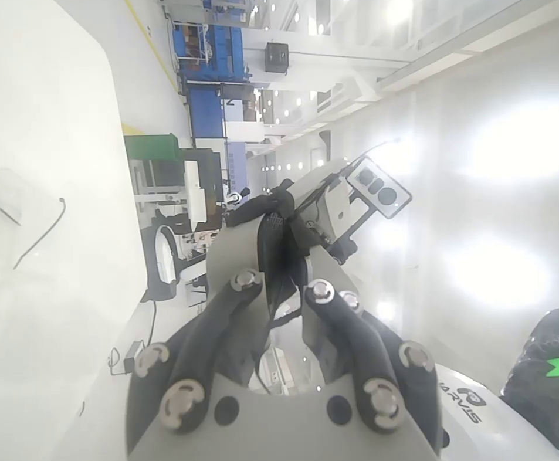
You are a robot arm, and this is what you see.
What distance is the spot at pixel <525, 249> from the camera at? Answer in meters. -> Somewhere near 3.140 m.
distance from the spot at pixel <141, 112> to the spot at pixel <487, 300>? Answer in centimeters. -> About 518.5 cm apart.
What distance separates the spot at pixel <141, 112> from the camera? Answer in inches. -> The camera is 123.7 in from the spot at pixel <141, 112>.
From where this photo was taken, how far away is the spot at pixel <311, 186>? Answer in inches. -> 6.3 in, roughly.
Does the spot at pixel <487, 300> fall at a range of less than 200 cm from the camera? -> No
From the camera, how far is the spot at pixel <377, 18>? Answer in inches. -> 187.4 in.
